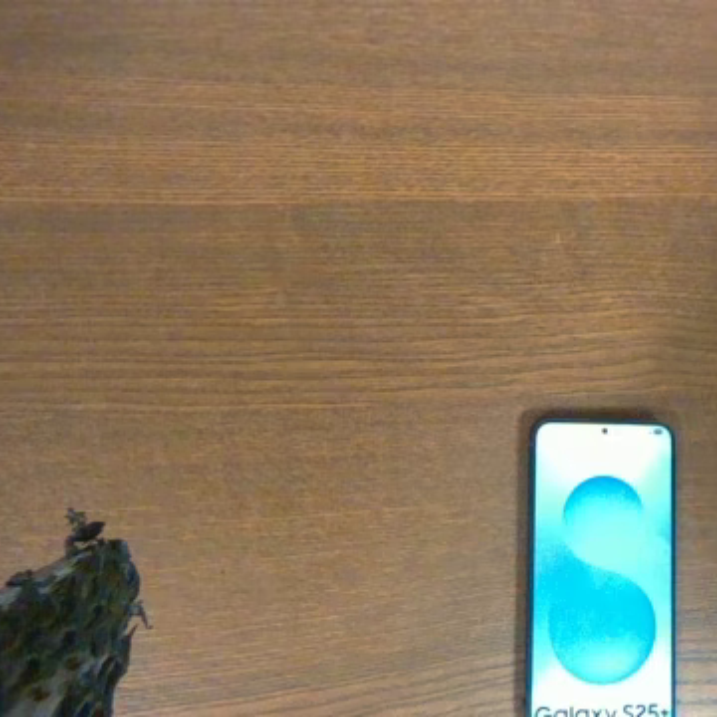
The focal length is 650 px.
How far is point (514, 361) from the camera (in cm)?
34.0
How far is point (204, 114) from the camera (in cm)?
33.3
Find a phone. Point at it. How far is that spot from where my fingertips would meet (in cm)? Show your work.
Where the fingertips would meet: pixel (440, 588), depth ≈ 9.5 cm
Phone: pixel (602, 461), depth ≈ 33.1 cm
Forward = object depth - fingertip depth = 33.1 - 9.5 = 23.6 cm
Right of the fingertips ≈ 8.0 cm
Down from the fingertips ≈ 1.8 cm
Straight-line distance = √(forward² + right² + down²) = √(23.6² + 8.0² + 1.8²) = 25.0 cm
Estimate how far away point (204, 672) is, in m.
0.305
